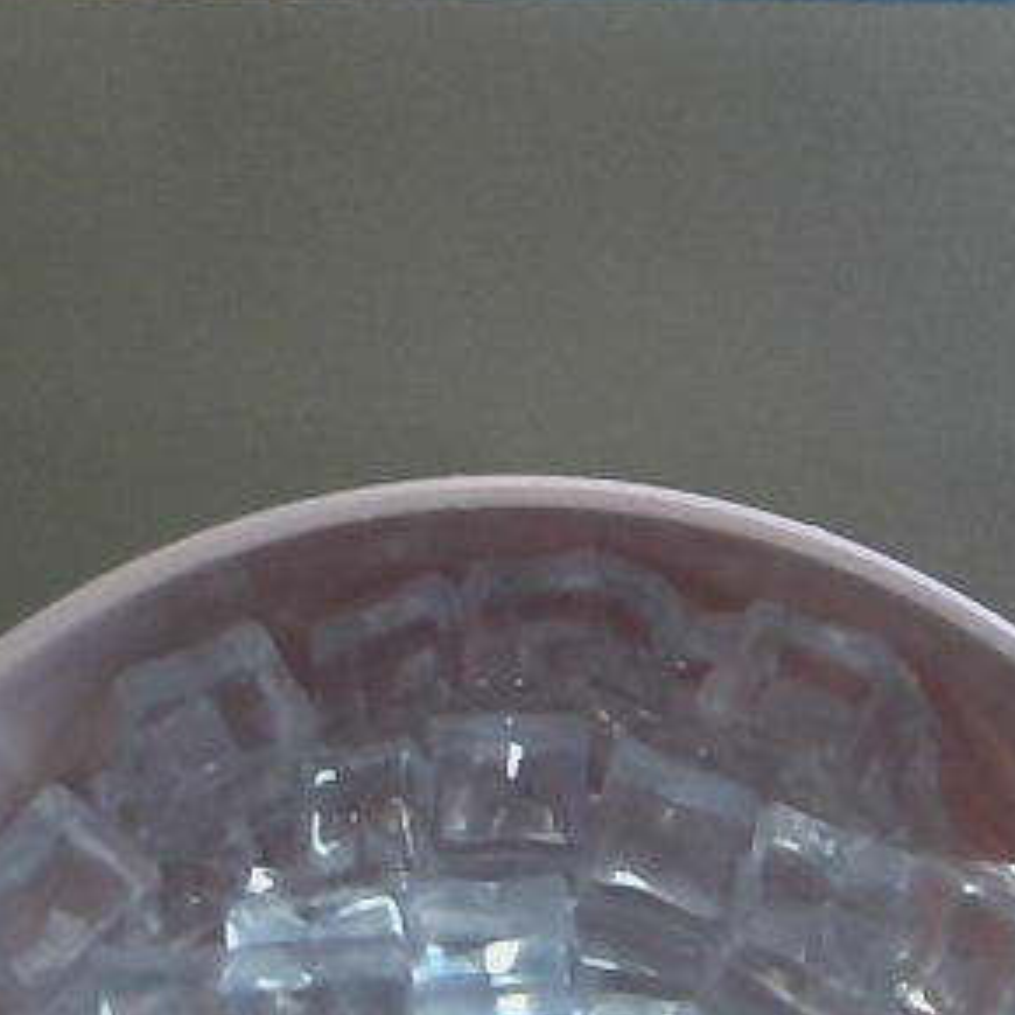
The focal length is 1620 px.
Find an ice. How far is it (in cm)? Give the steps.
Pixel: (673, 824)
Edge pixels: (620, 981), (691, 768)
Size in the image = √((691 − 620)² + (981 − 768)²) = 225 px
Physical size ≈ 3.0 cm
Depth = focal length × physical size ÷ size in the image = 1620 × 3.0 ÷ 225 = 21.6 cm
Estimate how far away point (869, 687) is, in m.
0.219
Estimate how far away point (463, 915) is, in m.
0.222
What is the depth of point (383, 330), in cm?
28.2
